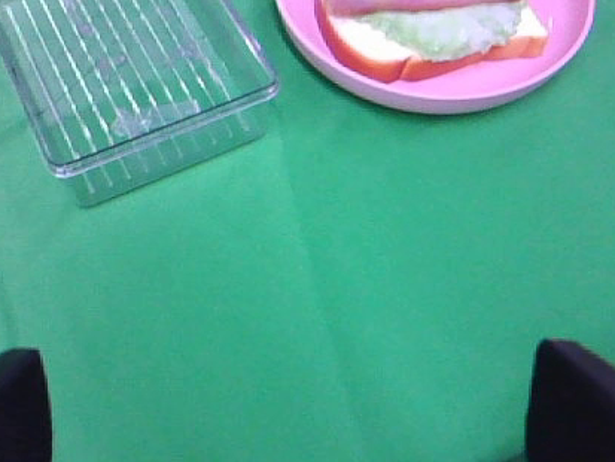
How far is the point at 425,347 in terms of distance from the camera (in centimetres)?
39.1

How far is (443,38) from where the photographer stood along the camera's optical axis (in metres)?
0.46

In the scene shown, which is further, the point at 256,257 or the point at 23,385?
the point at 256,257

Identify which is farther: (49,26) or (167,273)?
(49,26)

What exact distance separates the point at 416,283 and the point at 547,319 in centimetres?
7.2

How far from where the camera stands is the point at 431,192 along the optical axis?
1.433 ft

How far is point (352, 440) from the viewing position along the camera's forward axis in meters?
0.37

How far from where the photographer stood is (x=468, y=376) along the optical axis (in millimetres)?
385

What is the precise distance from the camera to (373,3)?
467 millimetres

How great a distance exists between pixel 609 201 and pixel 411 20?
16.3 cm

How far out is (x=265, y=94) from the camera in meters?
0.41

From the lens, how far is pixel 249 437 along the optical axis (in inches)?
14.29

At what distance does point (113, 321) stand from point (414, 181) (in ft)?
0.62

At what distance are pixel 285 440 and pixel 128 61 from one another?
258 millimetres

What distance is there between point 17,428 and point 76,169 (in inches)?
11.33

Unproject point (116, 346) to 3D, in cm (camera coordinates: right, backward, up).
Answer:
(-9.9, -38.1, -6.0)

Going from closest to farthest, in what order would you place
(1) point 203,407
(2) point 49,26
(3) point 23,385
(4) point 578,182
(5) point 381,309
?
(3) point 23,385
(1) point 203,407
(5) point 381,309
(4) point 578,182
(2) point 49,26

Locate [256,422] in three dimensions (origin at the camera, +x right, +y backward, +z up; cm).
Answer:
(-2.5, -36.7, -9.4)

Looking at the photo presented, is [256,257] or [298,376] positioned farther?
[256,257]

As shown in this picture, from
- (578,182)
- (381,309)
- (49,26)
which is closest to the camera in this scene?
(381,309)

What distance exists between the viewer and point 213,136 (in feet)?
1.38

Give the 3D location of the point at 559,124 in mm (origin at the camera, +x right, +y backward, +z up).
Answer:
(158, -467, 67)

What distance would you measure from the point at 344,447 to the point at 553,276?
15.2 cm
